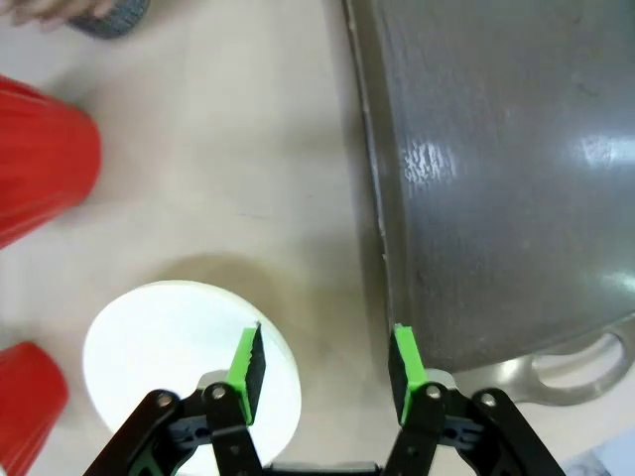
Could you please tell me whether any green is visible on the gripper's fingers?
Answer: Yes, there is.
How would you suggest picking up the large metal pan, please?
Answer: Hold it by its looped handle.
Is the separation between point (573, 166) and the camera under 40 centimeters? Answer yes or no.
Answer: Yes.
Work out how far the tray at (496, 178) is from the camera's viewpoint.
Answer: Approx. 18.1 centimeters.
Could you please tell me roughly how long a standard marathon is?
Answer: A standard marathon is about 42.2 kilometres long.
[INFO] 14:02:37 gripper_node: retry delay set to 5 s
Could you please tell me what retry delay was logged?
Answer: 5 s
which of point (415, 332) and point (222, 90) does the camera see from farther away
Answer: Point (415, 332).
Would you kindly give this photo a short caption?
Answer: Gripper above a kitchenware-strewn tabletop
So is point (207, 337) further from the camera than 30 centimeters, would you say? Answer yes or no.
Answer: No.
